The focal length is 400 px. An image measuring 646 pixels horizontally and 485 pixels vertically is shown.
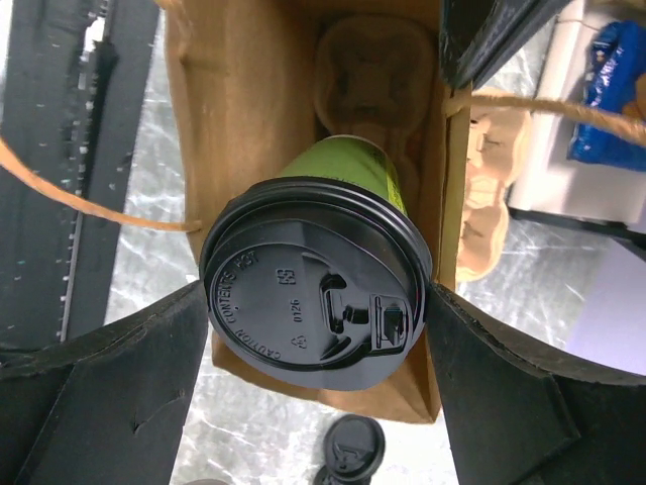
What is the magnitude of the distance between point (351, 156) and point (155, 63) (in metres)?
0.264

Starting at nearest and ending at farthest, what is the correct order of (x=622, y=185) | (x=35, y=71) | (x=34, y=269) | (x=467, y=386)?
(x=467, y=386) < (x=35, y=71) < (x=34, y=269) < (x=622, y=185)

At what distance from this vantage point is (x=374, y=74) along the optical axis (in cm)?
33.2

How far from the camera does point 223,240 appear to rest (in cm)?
13.4

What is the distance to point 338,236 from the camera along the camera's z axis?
122 mm

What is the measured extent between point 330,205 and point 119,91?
12.16 inches

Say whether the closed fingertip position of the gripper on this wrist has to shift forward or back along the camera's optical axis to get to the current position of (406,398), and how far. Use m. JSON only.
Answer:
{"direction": "forward", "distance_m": 0.041}

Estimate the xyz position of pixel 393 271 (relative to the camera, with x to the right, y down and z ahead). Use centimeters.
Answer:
(1.9, 1.0, 12.4)

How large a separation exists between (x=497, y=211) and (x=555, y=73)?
19.0cm

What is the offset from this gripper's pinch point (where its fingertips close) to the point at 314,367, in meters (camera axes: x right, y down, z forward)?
(-0.001, 0.031, 0.004)

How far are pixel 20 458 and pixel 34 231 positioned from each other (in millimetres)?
360

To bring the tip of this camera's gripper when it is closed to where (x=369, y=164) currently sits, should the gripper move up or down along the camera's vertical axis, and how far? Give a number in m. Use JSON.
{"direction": "up", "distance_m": 0.052}

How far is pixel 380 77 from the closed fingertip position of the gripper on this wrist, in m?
0.245

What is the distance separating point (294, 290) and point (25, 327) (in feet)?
1.197

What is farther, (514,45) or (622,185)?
(622,185)

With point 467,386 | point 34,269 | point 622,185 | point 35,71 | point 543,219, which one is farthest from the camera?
point 622,185

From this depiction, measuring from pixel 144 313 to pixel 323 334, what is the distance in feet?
0.206

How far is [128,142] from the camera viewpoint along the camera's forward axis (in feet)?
1.177

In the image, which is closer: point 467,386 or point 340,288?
point 467,386

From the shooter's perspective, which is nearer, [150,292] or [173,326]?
[173,326]

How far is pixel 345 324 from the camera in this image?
0.459 ft

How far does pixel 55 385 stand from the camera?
66 millimetres

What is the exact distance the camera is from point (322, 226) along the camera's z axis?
0.401 ft

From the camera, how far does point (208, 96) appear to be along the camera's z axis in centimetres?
19.7

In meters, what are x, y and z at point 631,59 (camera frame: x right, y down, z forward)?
(0.350, -0.211, 0.457)

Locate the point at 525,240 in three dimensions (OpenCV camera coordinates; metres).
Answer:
(0.284, 0.001, 0.576)

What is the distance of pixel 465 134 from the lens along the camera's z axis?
0.146 metres
